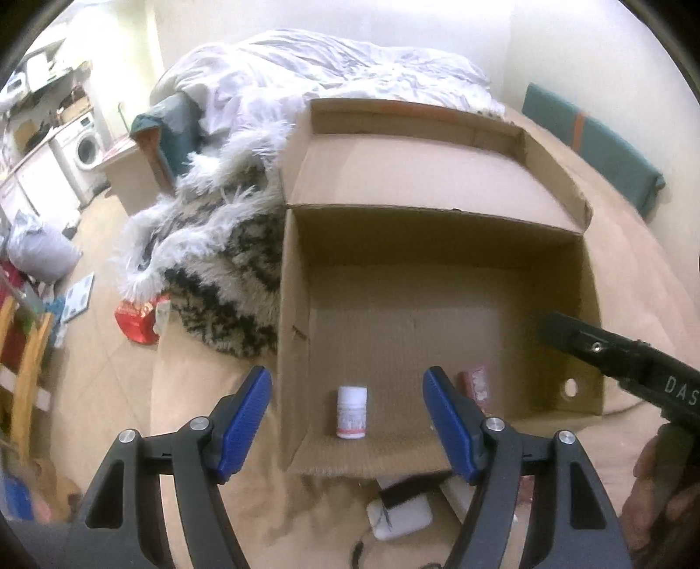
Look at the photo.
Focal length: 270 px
Input: Give me the range from the camera to the spot at column 274, row 354. Answer in cm. Number only.
Output: 27.5
Input: What's the z-distance of the spot at column 295, row 290 from the camera in cm? Number only.
Output: 20.0
Input: Could you figure out which of the spot at column 292, row 68 and the spot at column 376, row 331 is farther away?
Output: spot at column 292, row 68
Input: Tell me the distance from the viewpoint to the spot at column 482, row 298. Answer in cm. Number only.
Output: 27.4
Input: how far away is the spot at column 333, row 107 from the camera in this shot
Answer in cm. Number only.
Output: 26.3
Input: So how far away from us is the spot at column 305, row 465 in this picture in cm? Number only.
Output: 14.9
